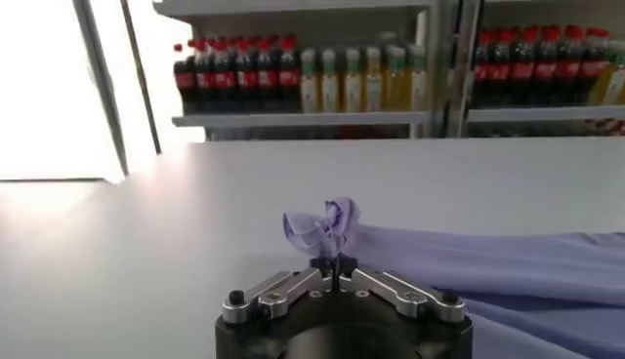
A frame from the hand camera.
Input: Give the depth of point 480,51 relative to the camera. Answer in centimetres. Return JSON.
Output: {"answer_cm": 101.0}
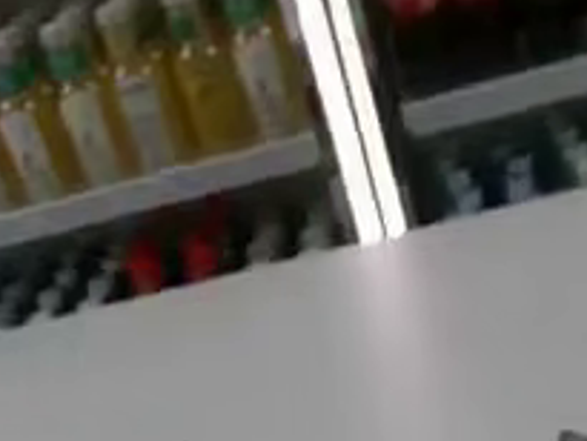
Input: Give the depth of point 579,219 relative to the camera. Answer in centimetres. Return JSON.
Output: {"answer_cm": 52.6}
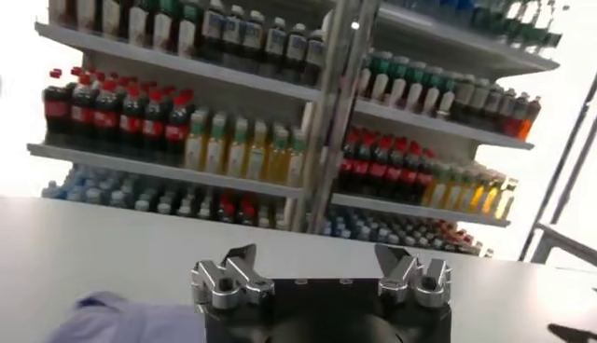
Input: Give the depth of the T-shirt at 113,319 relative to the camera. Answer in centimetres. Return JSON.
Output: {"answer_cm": 31.1}
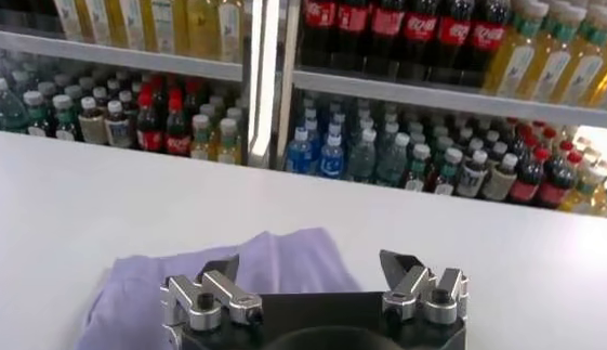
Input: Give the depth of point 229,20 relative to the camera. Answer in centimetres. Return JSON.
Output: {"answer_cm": 76.6}
